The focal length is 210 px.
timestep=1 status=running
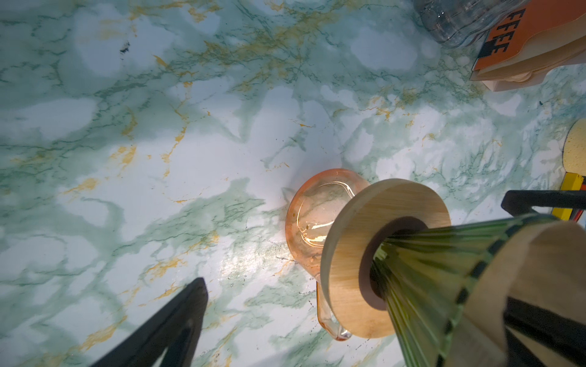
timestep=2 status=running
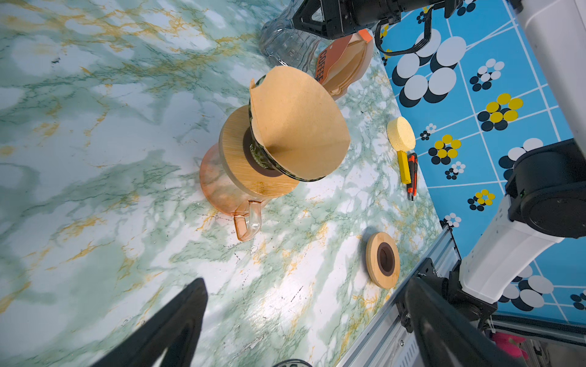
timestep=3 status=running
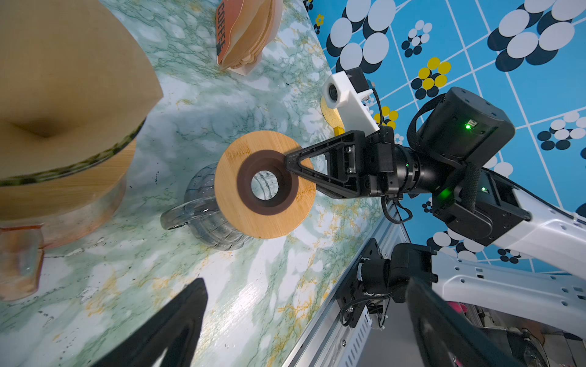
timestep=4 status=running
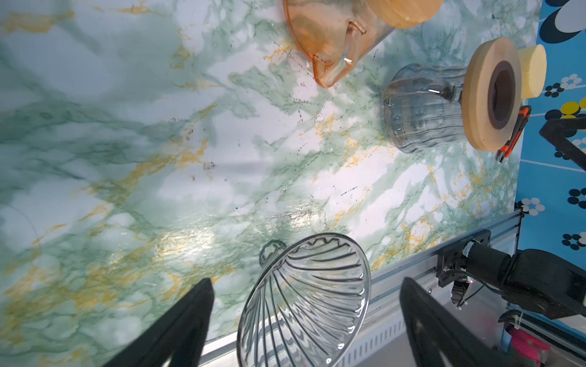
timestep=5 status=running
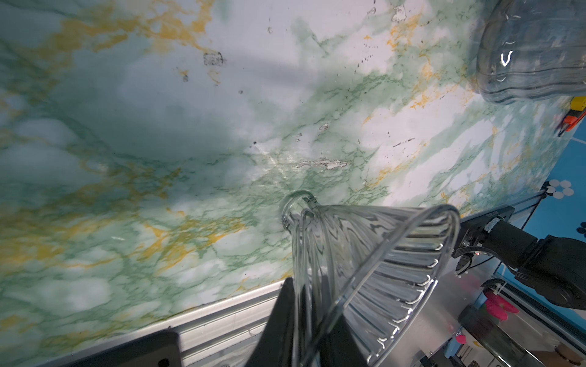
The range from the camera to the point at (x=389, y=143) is 18.1 cm.
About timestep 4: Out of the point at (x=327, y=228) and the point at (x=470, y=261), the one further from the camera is the point at (x=470, y=261).
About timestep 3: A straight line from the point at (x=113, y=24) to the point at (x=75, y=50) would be 2.7 cm long.
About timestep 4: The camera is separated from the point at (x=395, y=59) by 27.5 cm.
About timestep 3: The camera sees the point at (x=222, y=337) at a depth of 24.3 cm.
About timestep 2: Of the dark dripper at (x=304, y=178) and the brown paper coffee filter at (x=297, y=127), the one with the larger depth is the brown paper coffee filter.
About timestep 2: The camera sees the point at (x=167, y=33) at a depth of 28.9 cm.
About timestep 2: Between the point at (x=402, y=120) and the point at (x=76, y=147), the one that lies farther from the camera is the point at (x=402, y=120).
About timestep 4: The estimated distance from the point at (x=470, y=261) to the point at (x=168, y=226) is 50.9 cm.
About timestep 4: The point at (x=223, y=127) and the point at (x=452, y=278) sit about 48.4 cm from each other.
